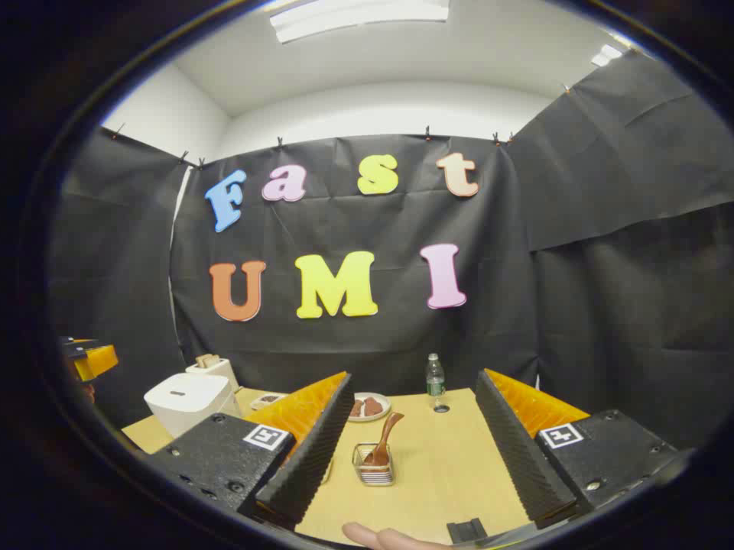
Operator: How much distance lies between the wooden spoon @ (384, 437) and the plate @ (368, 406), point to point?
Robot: 35.5 centimetres
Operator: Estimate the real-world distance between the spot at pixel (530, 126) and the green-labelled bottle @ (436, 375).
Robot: 148.4 centimetres
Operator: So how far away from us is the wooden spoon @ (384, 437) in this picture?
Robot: 41.7 centimetres
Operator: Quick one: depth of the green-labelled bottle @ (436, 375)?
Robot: 72.6 centimetres
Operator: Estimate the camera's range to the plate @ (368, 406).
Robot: 74.7 centimetres
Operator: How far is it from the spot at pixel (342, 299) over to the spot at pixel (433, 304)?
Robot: 39.0 centimetres
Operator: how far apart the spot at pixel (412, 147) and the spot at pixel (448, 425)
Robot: 143.9 centimetres
